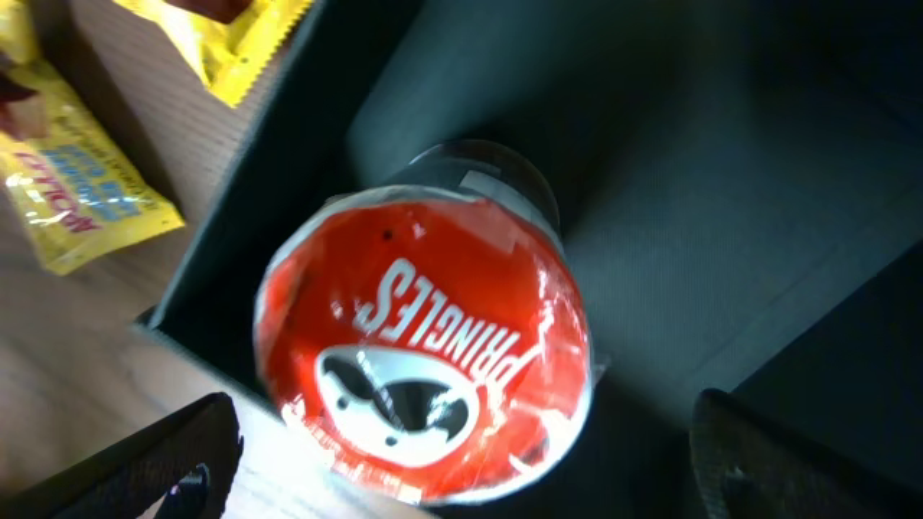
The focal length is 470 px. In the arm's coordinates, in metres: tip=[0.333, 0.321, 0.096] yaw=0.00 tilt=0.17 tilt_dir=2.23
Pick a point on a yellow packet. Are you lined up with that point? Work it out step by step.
Yellow packet: at (225, 33)
Where the gripper would land: (456, 429)
Offset right in the picture ≈ -0.085 m
Offset up in the picture ≈ 0.086 m
Picture right, in the arm's axes = (cos(yaw), sin(yaw)) = (cos(0.00), sin(0.00)) = (1.000, 0.000)
Picture up, in the arm's axes = (-sin(yaw), cos(yaw)) = (0.000, 1.000)
Move = offset right × picture right + offset up × picture up = -0.085 × (1.000, 0.000) + 0.086 × (0.000, 1.000) = (-0.085, 0.086) m
Target = tip + move = (0.333, 0.321) + (-0.085, 0.086) = (0.248, 0.407) m
Length of the move = √((-0.085)² + 0.086²) = 0.121 m
Lined up (within 0.02 m)? 0.121 ≥ 0.02, so no
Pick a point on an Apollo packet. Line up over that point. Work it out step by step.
Apollo packet: at (91, 209)
Where the gripper would land: (456, 429)
Offset right in the picture ≈ -0.151 m
Offset up in the picture ≈ 0.026 m
Picture right, in the arm's axes = (cos(yaw), sin(yaw)) = (cos(0.00), sin(0.00)) = (1.000, 0.000)
Picture up, in the arm's axes = (-sin(yaw), cos(yaw)) = (0.000, 1.000)
Move = offset right × picture right + offset up × picture up = -0.151 × (1.000, 0.000) + 0.026 × (0.000, 1.000) = (-0.151, 0.026) m
Target = tip + move = (0.333, 0.321) + (-0.151, 0.026) = (0.182, 0.347) m
Length of the move = √((-0.151)² + 0.026²) = 0.153 m
Lined up already (within 0.02 m)? 0.153 ≥ 0.02, so no
